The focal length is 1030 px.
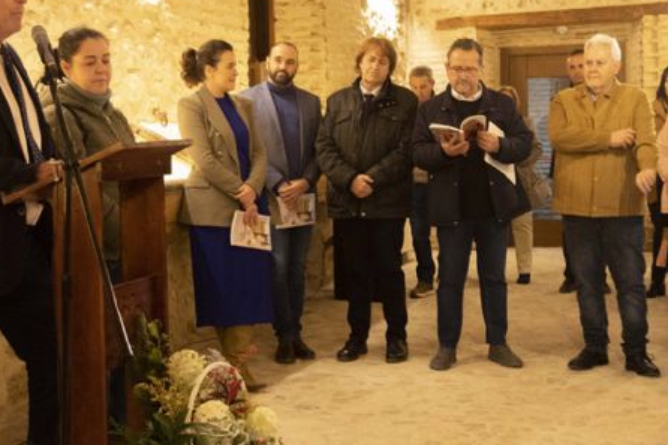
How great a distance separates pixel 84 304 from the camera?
2671 millimetres

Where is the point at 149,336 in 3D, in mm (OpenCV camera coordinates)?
(-504, 310, 2788)

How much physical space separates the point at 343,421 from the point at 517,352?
1.47m

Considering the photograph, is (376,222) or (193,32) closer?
(376,222)

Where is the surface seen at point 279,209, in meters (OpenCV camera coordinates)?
(-0.27, -0.07, 5.03)

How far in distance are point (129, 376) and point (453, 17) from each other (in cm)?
777

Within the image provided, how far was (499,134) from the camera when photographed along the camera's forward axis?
467cm

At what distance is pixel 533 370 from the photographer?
4.87 m

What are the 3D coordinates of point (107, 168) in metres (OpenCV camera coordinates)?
(-0.59, -0.14, 2.63)

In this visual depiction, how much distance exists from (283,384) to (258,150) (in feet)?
3.53

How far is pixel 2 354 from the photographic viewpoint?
162 inches

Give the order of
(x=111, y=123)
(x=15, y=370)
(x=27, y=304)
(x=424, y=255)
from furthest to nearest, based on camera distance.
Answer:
(x=424, y=255) → (x=15, y=370) → (x=111, y=123) → (x=27, y=304)

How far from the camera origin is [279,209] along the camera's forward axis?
5.03m

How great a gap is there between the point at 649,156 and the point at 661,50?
5.48 m

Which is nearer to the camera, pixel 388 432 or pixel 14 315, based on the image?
pixel 14 315

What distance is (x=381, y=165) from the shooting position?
4.86m

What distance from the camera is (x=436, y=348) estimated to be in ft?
17.7

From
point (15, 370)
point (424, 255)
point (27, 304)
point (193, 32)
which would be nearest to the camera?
point (27, 304)

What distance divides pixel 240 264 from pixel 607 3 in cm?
633

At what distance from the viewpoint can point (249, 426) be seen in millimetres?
2674

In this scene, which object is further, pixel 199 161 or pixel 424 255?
pixel 424 255

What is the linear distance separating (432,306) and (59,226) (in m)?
4.20

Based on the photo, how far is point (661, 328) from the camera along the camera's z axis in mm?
5704
